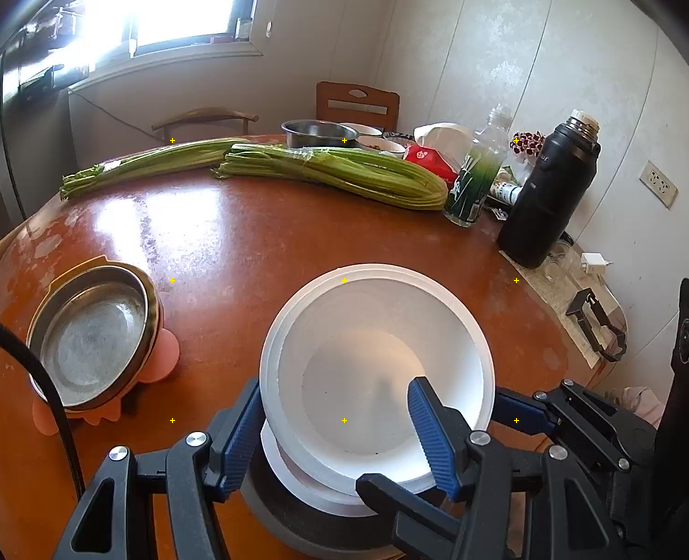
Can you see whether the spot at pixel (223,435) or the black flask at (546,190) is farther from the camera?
black flask at (546,190)
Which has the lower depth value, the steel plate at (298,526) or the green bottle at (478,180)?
steel plate
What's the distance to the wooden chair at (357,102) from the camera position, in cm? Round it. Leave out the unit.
113
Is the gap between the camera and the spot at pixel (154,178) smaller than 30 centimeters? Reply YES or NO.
NO
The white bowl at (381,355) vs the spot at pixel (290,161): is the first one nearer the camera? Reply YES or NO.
YES
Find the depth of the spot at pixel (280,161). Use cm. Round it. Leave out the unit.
44
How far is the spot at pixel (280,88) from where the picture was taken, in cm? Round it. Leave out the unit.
111
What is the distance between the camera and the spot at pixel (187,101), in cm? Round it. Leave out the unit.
94
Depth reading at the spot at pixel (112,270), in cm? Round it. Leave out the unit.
19
